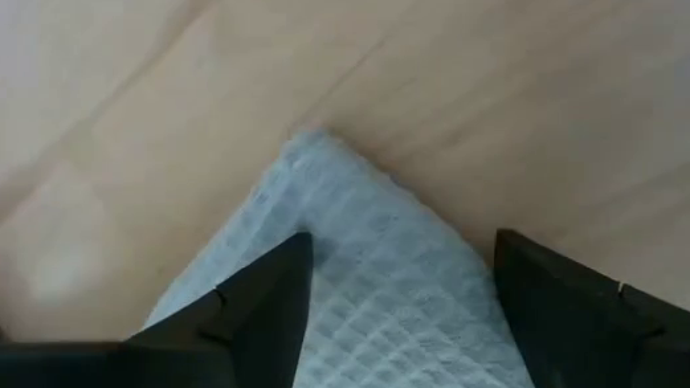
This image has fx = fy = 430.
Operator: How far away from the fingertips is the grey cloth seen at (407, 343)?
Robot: Around 26 mm
